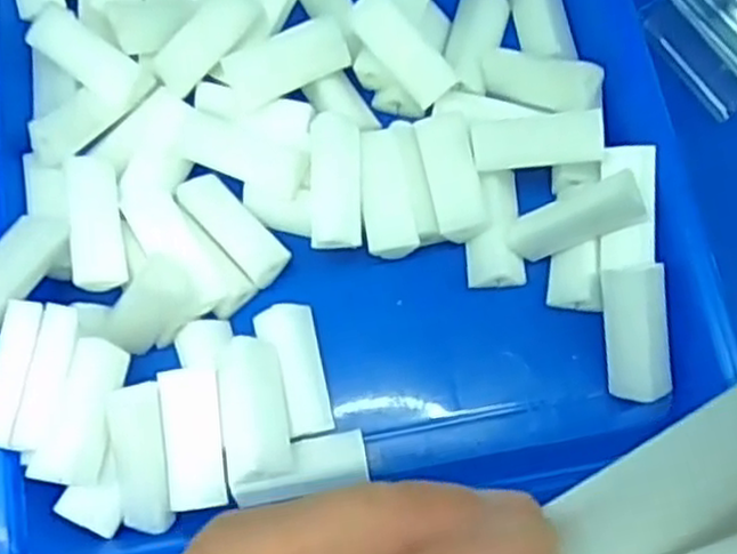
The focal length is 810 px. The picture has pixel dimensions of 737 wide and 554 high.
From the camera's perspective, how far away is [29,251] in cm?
28.0

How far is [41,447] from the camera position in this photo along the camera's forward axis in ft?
0.83

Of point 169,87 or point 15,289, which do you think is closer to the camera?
point 15,289

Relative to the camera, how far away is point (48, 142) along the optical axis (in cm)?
29.1

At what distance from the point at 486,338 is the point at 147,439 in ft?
0.40

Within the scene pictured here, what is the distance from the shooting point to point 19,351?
0.26m

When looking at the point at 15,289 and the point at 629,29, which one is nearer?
the point at 15,289

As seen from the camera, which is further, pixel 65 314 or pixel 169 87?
pixel 169 87

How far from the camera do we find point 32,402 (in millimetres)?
254

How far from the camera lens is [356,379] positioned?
0.29 m

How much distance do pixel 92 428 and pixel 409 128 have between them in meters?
0.15

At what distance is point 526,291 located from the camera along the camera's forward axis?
0.976 ft

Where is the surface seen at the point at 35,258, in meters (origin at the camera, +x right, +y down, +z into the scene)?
(-0.114, -0.006, 0.280)

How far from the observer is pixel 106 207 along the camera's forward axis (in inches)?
11.42

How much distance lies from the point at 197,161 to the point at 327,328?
0.261ft

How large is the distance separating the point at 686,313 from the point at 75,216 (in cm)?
21.2

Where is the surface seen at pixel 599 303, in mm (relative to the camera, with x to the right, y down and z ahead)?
(81, 9, 284)

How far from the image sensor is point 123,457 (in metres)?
0.27

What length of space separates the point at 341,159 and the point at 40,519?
155 millimetres

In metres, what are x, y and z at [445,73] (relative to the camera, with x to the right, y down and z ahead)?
(0.029, -0.076, 0.304)

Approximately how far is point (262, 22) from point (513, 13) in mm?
103
